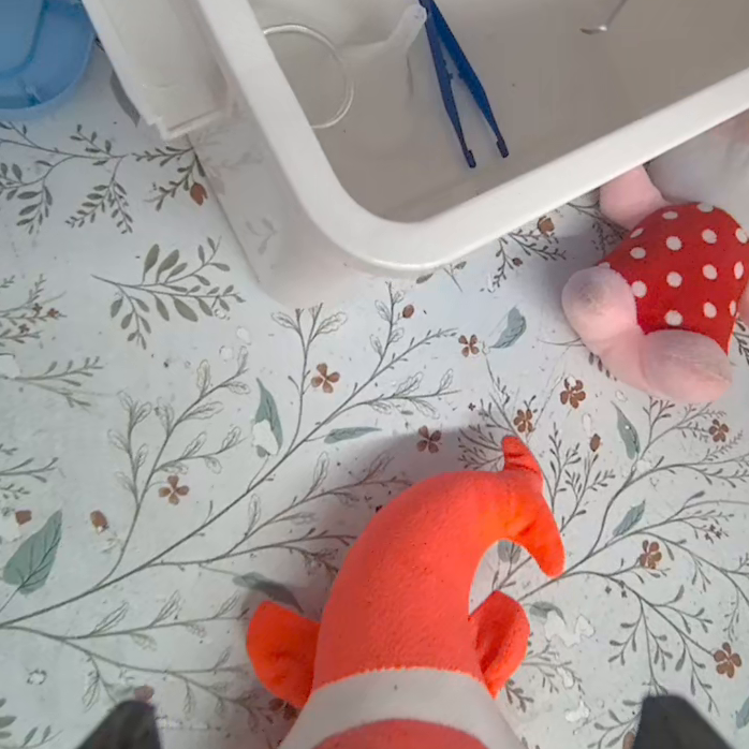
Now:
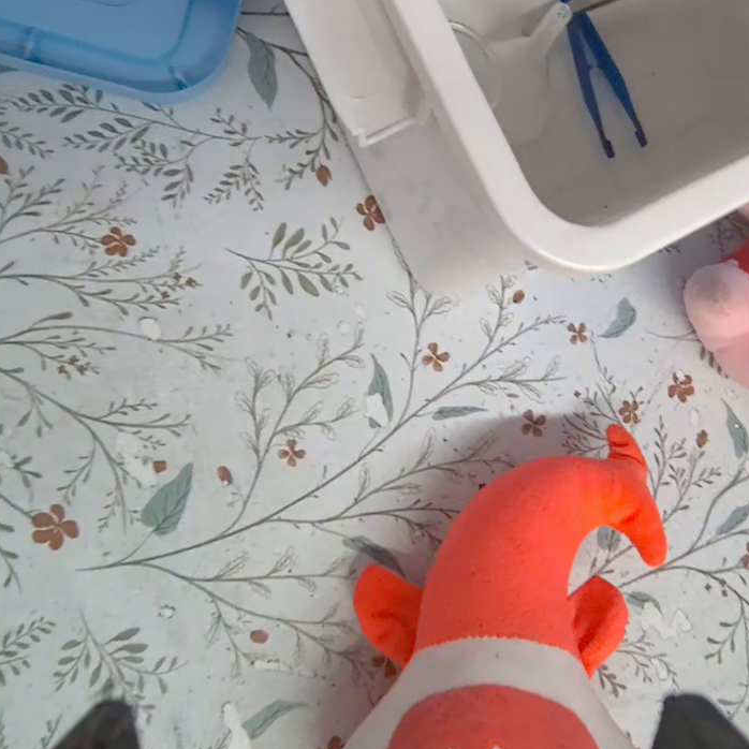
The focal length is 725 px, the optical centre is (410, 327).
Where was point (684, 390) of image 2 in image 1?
[575, 395]
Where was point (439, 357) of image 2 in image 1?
[329, 378]
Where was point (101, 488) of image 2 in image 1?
out of view
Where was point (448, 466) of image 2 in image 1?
[343, 490]
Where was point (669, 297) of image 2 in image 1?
[553, 304]
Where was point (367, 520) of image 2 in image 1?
[259, 555]
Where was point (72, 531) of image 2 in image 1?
out of view
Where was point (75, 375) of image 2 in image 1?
out of view
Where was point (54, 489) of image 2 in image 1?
out of view
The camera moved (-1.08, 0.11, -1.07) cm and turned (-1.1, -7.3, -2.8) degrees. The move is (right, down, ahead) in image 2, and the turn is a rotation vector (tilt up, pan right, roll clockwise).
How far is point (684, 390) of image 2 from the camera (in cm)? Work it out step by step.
In image 1: (575, 395)
Lens distortion: small
With the camera's turn undone = (575, 395) rotated by (1.1, 7.3, 2.8) degrees = (672, 394)
Parallax in x = 672 − 684 = -12 px
Pixels from centre = 672 − 410 = 262 px
Depth = (focal length × move right − pixels from centre × move ahead) / parallax = (725 × (-1.08) − 262 × (-1.07)) / (-12) = (-783 − (-280.34)) / (-12) = -502.66 / (-12) = 41.9 cm
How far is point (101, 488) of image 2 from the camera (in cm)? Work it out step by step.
In image 1: out of view, so can't triangulate
Depth by eye ≈ 33.3 cm
